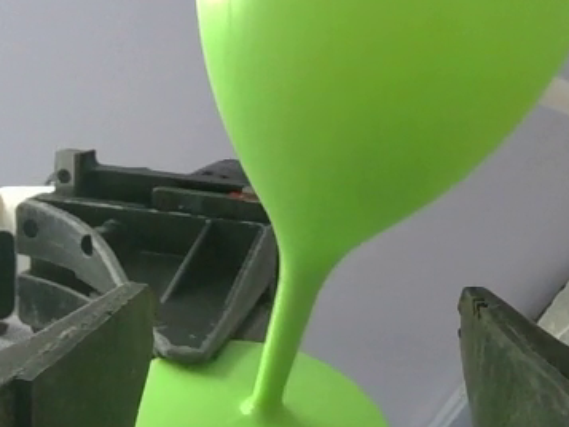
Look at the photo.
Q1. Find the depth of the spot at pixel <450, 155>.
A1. Around 128 millimetres

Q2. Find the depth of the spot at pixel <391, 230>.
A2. Around 844 millimetres

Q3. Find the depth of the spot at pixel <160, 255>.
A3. Around 263 millimetres

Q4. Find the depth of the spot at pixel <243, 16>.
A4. Around 120 millimetres

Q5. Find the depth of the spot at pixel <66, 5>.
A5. Around 740 millimetres

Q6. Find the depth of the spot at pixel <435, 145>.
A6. Around 126 millimetres

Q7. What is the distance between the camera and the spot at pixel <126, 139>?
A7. Around 814 millimetres

